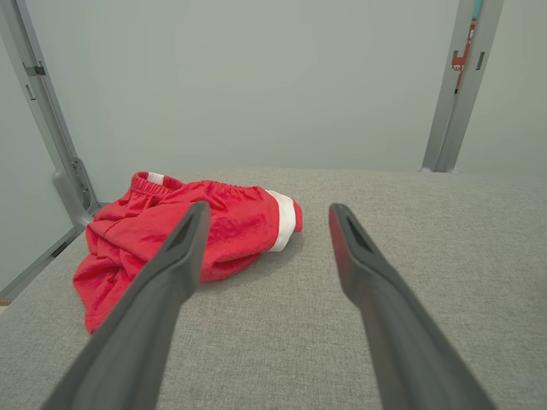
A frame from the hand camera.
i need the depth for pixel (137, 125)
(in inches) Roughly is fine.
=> 30
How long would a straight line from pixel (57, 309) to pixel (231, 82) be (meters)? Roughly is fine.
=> 0.58
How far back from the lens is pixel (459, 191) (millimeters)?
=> 381
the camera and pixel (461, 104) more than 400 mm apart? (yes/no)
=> Yes
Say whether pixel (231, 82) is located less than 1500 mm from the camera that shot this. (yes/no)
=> Yes
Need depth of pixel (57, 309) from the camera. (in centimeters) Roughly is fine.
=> 25
